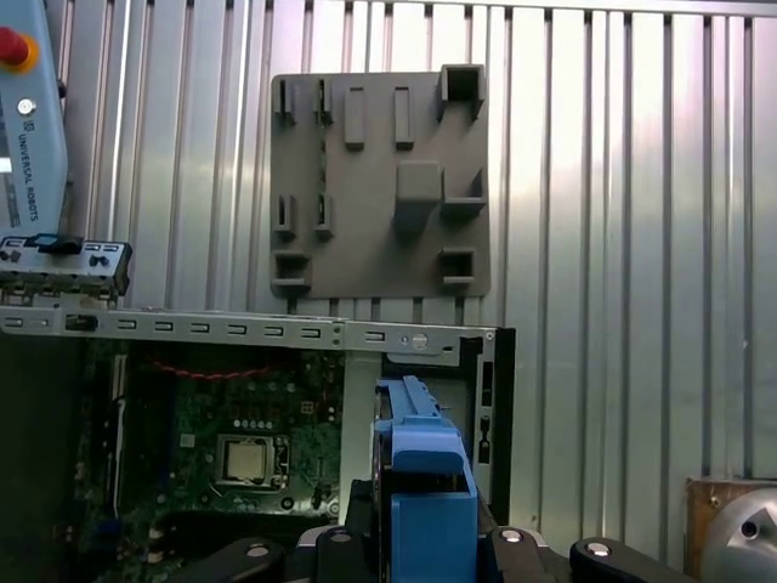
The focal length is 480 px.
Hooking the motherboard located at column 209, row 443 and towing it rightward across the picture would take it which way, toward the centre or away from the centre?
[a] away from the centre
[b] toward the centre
[b]
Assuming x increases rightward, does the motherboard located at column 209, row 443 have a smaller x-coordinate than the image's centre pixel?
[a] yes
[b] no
[a]
